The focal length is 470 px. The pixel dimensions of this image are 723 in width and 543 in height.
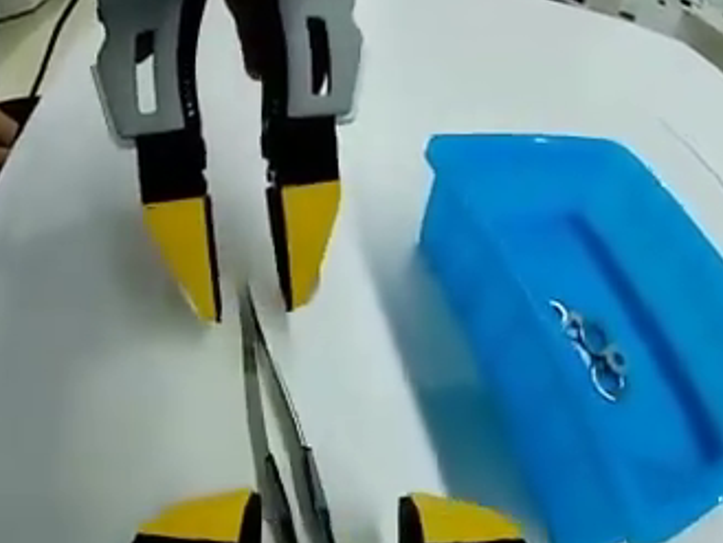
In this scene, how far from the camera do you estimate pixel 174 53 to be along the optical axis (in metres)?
0.122

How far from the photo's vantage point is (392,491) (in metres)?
0.139

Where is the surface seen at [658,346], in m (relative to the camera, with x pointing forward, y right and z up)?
(0.189, 0.143, -0.034)

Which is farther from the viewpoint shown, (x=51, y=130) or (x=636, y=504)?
(x=51, y=130)

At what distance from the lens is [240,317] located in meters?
0.177

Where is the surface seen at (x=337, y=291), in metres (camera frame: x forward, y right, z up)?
(0.192, -0.010, -0.008)

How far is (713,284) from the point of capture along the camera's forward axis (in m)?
0.164

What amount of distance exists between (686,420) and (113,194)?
0.301 m

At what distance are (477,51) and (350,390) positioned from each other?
380mm

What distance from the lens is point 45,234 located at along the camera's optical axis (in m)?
0.192

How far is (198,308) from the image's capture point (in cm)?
15.2

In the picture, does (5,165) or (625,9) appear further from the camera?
(625,9)

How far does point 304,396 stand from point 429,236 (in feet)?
0.293

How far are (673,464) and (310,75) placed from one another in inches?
7.96

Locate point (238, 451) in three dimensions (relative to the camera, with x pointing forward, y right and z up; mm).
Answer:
(141, -40, -59)

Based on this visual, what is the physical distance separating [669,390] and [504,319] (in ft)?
0.339

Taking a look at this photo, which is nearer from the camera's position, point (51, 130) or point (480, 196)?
point (480, 196)

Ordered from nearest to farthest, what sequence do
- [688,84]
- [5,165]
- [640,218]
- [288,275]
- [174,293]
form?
1. [288,275]
2. [174,293]
3. [640,218]
4. [5,165]
5. [688,84]

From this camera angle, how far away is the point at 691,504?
0.090 metres

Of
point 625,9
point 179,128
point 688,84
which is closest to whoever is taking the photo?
point 179,128

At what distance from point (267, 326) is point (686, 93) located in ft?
2.135

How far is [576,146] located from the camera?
208 millimetres

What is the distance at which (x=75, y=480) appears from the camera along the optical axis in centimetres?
12.2
